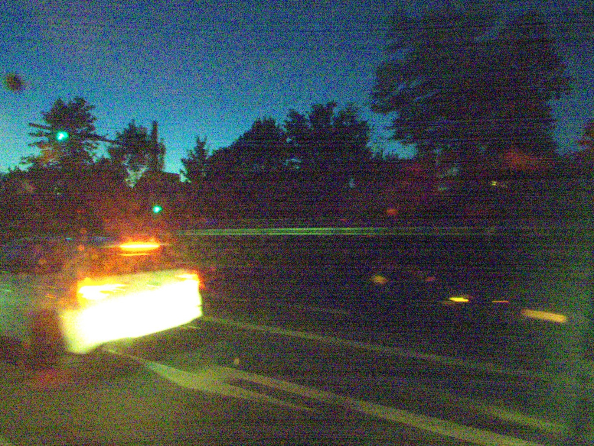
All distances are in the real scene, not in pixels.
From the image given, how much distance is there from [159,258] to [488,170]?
56.2 feet

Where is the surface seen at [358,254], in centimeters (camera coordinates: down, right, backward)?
(119, 246, -1450)

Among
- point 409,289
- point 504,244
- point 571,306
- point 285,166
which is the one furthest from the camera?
point 285,166

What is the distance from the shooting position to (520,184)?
3156 centimetres

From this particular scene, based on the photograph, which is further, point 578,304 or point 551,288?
point 551,288

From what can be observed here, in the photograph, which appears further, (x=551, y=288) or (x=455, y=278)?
(x=455, y=278)

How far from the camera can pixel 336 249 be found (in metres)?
15.1

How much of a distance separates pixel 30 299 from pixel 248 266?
11596 mm

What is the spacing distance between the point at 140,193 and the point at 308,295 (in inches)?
877

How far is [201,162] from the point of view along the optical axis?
26.3m

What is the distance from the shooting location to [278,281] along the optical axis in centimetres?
1148

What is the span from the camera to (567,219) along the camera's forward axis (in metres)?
14.2

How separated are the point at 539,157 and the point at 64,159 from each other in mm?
41477

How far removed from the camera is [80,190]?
33.8 metres

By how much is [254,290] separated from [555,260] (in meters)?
9.22

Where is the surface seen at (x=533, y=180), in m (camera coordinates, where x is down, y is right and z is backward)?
(-3.37, 19.64, -30.74)

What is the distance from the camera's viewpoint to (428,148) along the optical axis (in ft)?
59.9

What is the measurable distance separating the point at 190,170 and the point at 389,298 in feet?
67.0

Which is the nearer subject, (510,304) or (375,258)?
(510,304)

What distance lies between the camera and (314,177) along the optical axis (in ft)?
146

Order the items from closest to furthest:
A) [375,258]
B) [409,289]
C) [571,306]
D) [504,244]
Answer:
1. [571,306]
2. [409,289]
3. [504,244]
4. [375,258]

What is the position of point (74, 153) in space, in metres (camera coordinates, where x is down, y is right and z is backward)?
(-6.23, -20.81, -33.79)

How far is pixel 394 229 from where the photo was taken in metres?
14.2
